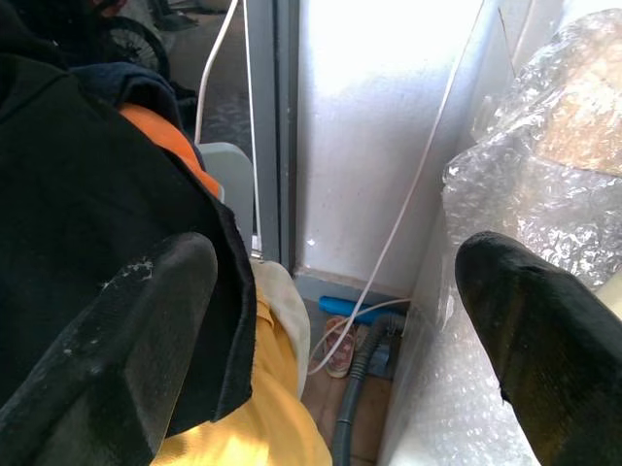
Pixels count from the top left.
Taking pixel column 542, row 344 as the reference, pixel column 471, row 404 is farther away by 9.4 inches.
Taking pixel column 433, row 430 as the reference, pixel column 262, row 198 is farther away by 21.0 inches.
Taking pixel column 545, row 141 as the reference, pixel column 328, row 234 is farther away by 30.1 inches.
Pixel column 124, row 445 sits 2.5 inches from the camera.
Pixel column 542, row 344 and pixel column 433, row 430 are 13.4 inches apart.
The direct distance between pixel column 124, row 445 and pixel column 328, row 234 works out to 35.5 inches.
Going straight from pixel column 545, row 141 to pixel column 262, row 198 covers 29.0 inches.
